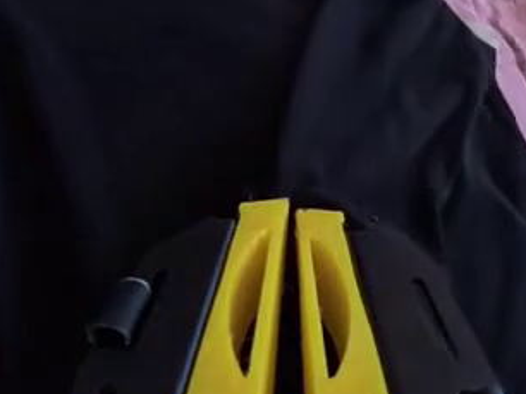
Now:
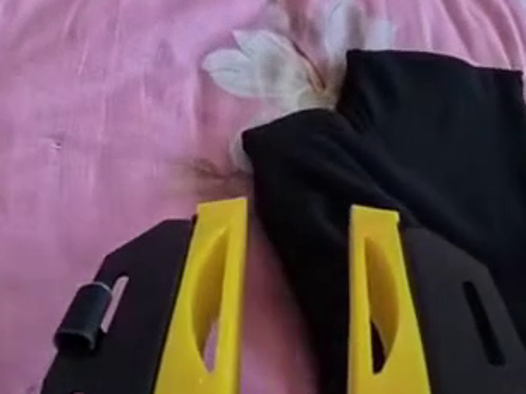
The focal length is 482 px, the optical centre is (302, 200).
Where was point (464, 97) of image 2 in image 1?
out of view
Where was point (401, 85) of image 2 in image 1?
out of view
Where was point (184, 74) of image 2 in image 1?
out of view
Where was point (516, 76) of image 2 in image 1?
out of view
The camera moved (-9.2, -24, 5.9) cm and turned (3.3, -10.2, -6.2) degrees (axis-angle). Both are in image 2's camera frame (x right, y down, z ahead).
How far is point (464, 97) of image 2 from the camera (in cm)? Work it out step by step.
In image 1: out of view, so can't triangulate
Depth ≈ 34.4 cm
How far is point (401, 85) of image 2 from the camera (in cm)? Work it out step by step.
In image 1: out of view, so can't triangulate
Depth ≈ 31.7 cm
